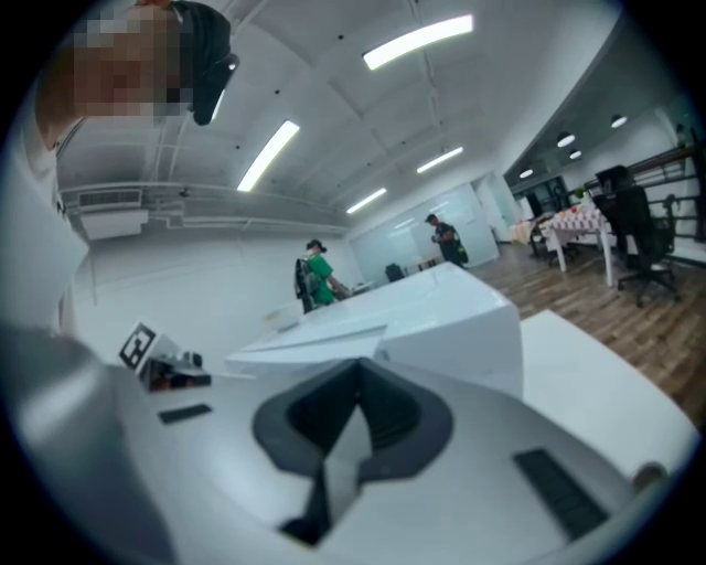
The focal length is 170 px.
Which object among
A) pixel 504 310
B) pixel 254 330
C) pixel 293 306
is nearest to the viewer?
pixel 504 310

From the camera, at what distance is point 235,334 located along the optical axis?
7.899ft

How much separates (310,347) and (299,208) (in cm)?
484.5

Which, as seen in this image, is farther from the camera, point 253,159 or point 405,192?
point 405,192

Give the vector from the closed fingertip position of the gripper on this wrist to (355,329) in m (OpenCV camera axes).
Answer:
(0.005, 0.002, 0.065)

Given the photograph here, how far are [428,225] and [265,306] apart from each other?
4.827m

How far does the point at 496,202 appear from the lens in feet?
12.643

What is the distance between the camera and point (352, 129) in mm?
2724

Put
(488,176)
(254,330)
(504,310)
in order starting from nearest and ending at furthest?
(504,310), (254,330), (488,176)

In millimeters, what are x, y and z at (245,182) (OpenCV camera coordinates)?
(-1529, -1296, 1828)

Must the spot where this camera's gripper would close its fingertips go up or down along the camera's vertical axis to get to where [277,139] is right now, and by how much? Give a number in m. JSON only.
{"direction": "up", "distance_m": 1.613}

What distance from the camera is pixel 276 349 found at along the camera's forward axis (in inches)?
8.98

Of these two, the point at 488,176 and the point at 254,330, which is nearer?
the point at 254,330

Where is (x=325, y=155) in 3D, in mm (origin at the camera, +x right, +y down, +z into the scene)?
(-708, -2744, 3189)

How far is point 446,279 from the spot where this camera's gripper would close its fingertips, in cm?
18.2

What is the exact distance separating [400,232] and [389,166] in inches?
79.08

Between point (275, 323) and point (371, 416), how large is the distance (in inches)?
11.19

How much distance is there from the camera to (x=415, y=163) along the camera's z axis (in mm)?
4420

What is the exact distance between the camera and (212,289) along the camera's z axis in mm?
2317

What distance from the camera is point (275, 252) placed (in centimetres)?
358.8

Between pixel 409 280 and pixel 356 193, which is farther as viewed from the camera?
pixel 356 193

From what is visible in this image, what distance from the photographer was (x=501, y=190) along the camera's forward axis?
352.5 cm

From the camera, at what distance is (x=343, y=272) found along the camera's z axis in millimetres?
5317

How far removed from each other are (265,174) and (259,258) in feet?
6.047

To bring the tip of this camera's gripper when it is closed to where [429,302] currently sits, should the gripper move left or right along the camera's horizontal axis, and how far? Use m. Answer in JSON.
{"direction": "right", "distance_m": 0.080}

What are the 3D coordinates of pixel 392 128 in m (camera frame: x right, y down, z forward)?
(0.781, -3.374, 2.967)

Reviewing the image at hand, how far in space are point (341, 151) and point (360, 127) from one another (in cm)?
73.0
